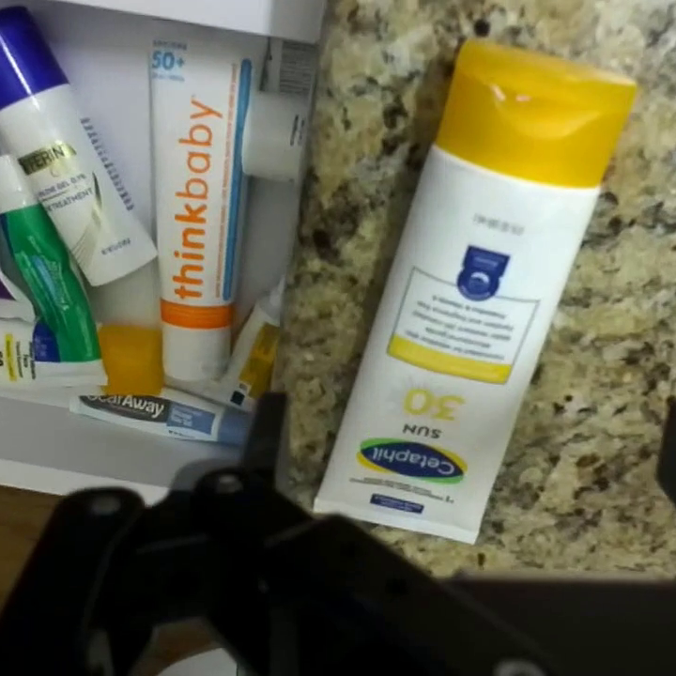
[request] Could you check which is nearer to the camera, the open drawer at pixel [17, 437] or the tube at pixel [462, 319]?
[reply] tube
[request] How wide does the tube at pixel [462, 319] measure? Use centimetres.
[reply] 4.7
